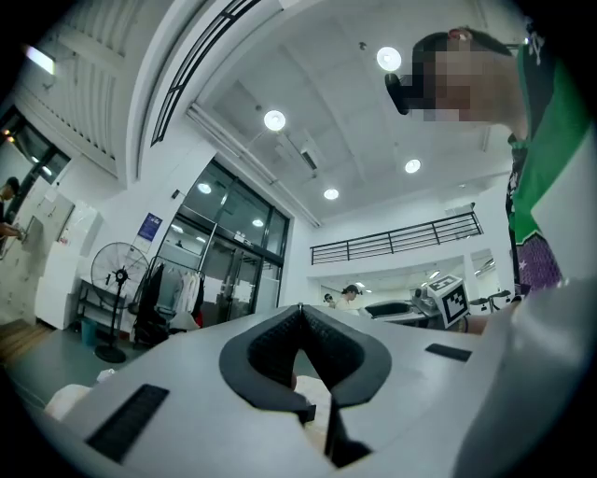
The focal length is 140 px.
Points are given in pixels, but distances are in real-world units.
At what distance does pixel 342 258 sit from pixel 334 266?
18.50 inches

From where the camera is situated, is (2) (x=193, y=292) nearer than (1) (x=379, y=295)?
Yes

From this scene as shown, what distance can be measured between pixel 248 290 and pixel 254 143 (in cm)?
480.5

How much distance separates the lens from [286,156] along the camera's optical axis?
4120 millimetres

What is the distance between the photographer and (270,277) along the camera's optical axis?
4.640 m

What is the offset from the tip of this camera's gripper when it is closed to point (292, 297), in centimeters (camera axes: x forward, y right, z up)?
(461.8, -22.3, -204.8)

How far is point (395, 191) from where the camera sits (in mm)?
5426

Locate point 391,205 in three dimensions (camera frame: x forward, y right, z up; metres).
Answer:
(5.294, 3.918, 1.335)

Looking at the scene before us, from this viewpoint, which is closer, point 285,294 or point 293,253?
point 285,294

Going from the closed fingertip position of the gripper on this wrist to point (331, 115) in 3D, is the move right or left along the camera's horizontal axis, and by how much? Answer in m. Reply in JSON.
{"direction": "right", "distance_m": 1.002}

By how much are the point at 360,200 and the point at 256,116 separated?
17.516ft

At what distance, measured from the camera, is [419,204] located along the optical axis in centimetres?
450.8

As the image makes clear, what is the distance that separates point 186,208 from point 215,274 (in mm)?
1677

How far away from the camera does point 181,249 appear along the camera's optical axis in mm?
2538

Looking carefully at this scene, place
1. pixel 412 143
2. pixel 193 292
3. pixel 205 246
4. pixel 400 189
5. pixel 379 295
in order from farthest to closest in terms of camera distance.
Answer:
pixel 379 295
pixel 400 189
pixel 412 143
pixel 205 246
pixel 193 292

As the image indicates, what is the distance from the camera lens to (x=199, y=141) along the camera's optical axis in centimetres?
283.6

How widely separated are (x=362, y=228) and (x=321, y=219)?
85.84 inches

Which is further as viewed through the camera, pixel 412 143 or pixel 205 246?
pixel 412 143

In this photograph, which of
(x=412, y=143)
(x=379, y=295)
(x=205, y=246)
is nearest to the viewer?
(x=205, y=246)

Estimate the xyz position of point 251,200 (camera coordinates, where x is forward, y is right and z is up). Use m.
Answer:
(4.616, -1.610, 1.270)

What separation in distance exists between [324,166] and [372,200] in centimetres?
271.4

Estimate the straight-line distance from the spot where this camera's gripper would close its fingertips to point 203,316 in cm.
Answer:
370.4

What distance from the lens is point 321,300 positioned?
631.9 cm

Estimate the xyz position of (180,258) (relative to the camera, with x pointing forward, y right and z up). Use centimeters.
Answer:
(248.6, -250.9, -44.2)

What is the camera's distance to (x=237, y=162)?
3795mm

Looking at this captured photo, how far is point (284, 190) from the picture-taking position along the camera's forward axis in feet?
16.328

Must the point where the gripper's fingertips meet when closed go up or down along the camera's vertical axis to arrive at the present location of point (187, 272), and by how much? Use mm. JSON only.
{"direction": "down", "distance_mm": 600}
